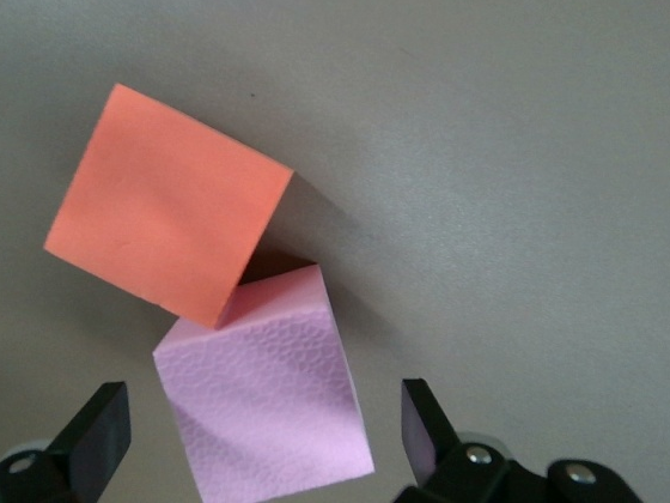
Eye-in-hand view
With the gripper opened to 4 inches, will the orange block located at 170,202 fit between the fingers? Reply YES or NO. YES.
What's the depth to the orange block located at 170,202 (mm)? 146 millimeters.
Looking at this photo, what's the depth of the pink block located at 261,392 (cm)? 14.7 centimeters.
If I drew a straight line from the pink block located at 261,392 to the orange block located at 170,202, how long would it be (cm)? 6.6 centimeters.
